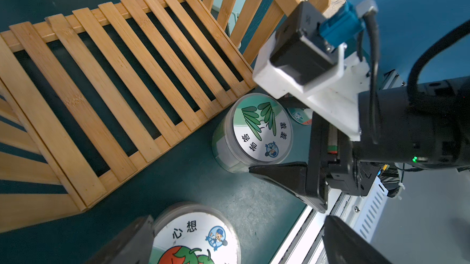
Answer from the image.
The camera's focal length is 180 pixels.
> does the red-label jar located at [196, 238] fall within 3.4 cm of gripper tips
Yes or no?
no
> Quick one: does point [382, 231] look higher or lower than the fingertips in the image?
lower
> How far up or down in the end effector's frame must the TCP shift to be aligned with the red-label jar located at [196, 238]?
down: 6.1 cm
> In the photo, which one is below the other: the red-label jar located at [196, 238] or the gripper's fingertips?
the red-label jar located at [196, 238]
